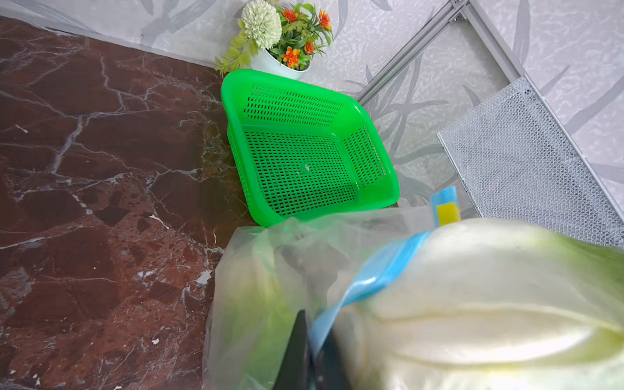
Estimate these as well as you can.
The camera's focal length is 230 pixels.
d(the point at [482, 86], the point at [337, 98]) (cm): 37.3
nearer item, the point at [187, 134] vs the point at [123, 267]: point at [123, 267]
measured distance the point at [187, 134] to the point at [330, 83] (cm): 46.8
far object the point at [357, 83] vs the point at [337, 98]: point at [357, 83]
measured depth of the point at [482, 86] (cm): 56.2
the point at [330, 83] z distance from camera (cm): 69.5
